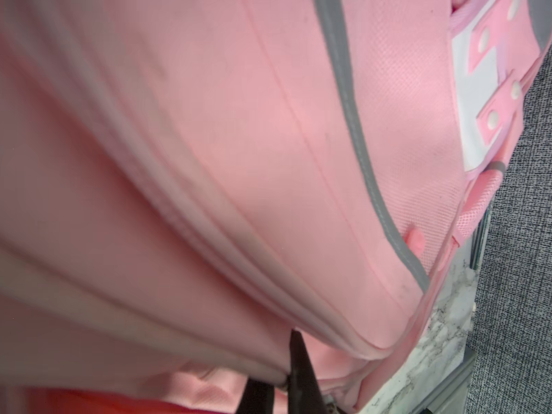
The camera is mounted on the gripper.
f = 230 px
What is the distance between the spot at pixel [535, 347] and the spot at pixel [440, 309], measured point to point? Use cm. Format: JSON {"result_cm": 27}
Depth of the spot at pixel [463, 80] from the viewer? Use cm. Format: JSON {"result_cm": 12}
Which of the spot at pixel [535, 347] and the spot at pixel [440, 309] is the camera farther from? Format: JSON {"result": "spot at pixel [535, 347]"}
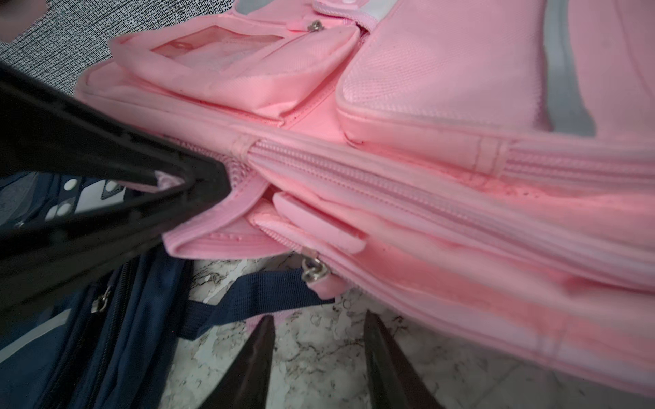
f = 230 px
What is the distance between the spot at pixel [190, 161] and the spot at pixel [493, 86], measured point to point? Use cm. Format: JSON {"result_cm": 11}
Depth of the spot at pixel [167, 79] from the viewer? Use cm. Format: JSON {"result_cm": 10}
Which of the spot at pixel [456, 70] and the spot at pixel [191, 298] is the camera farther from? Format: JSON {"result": "spot at pixel [191, 298]"}
